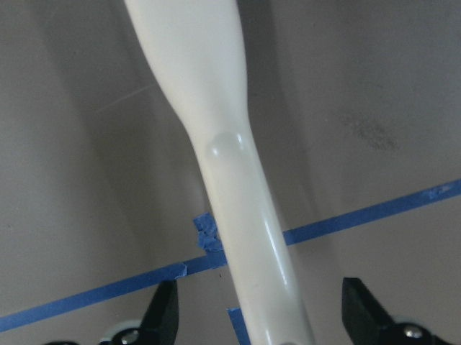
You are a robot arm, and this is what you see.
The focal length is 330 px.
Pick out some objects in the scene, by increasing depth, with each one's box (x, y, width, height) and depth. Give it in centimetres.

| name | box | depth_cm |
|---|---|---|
| white plastic spatula | [125, 0, 189, 345] | 11.7 |
| blue tape | [0, 180, 461, 153] | 19.5 |
| blue tape | [227, 308, 24, 37] | 21.4 |

